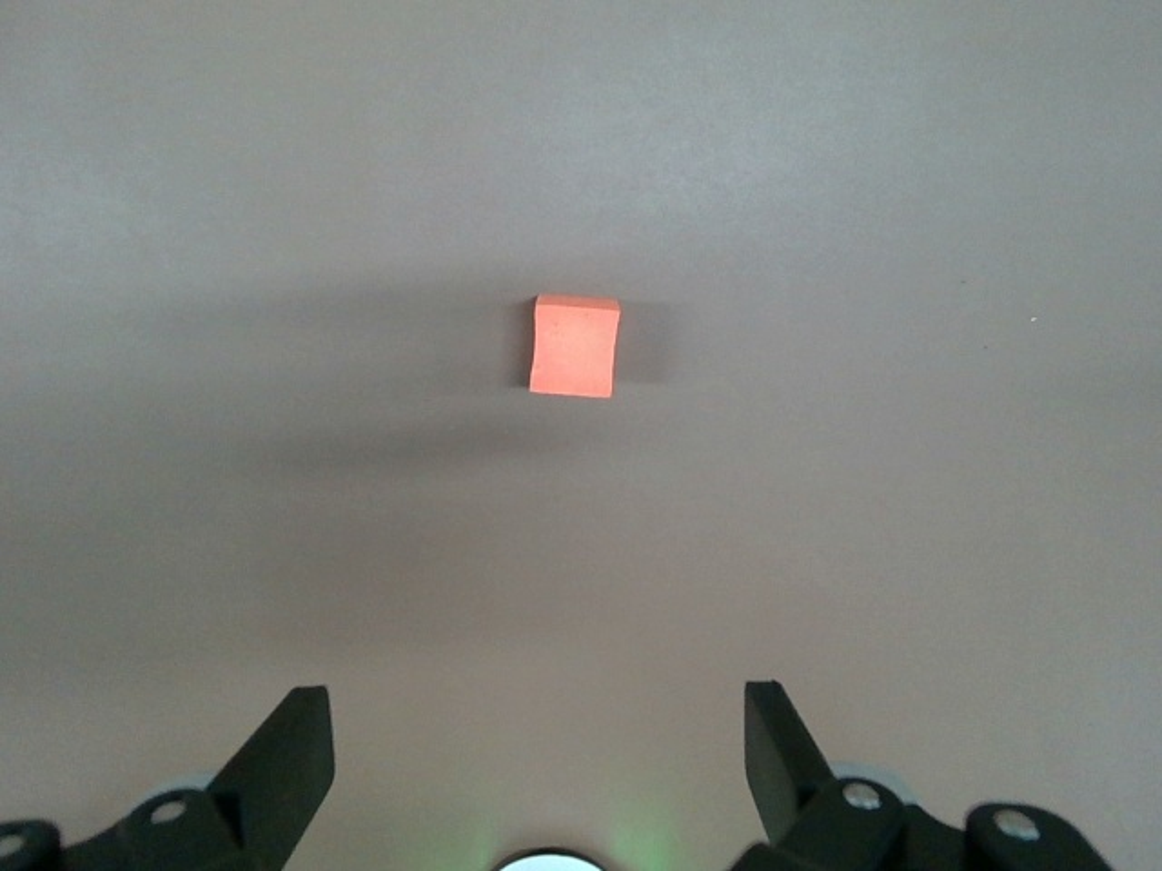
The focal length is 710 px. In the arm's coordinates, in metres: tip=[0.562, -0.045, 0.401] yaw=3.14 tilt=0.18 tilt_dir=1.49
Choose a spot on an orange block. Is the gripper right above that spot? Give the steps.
Orange block: pixel (574, 345)
Spot straight below the gripper: (571, 376)
Gap right in the picture ≈ 0.002 m
Gap up in the picture ≈ 0.022 m
Picture right, in the arm's axes = (cos(yaw), sin(yaw)) = (cos(3.14), sin(3.14)) = (-1.000, 0.002)
Picture up, in the arm's axes = (-sin(yaw), cos(yaw)) = (-0.002, -1.000)
Move = gap right × picture right + gap up × picture up = 0.002 × (-1.000, 0.002) + 0.022 × (-0.002, -1.000) = (-0.002, -0.022) m
New position = tip + move = (0.562, -0.045) + (-0.002, -0.022) = (0.560, -0.067) m
Distance to move = √((-0.002)² + (-0.022)²) = 0.022 m
Lined up (within 0.02 m)? 0.022 ≥ 0.02, so no
